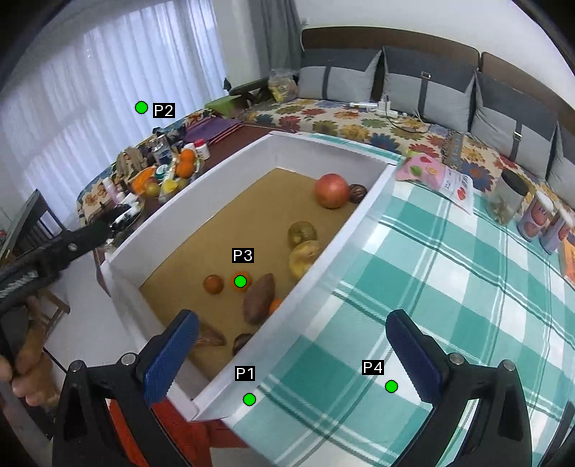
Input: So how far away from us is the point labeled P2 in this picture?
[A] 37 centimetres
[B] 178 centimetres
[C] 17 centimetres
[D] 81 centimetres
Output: B
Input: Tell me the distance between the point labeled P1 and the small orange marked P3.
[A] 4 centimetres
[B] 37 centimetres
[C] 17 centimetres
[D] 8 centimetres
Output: C
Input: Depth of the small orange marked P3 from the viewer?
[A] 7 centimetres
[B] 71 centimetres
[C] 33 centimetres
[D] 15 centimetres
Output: C
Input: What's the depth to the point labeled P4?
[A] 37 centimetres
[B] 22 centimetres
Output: B
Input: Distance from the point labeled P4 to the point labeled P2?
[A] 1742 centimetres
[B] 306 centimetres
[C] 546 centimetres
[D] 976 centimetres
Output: B
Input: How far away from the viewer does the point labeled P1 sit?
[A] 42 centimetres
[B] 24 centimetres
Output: B
